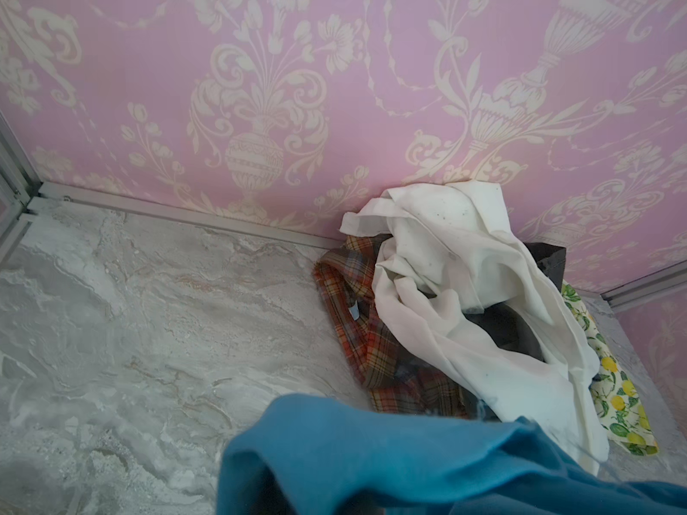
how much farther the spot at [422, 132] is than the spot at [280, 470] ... 31.3 cm.
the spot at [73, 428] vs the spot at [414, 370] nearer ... The spot at [73, 428].
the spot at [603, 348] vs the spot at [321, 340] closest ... The spot at [321, 340].
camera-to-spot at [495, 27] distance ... 29.1 cm.
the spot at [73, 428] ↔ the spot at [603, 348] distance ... 75.6 cm.
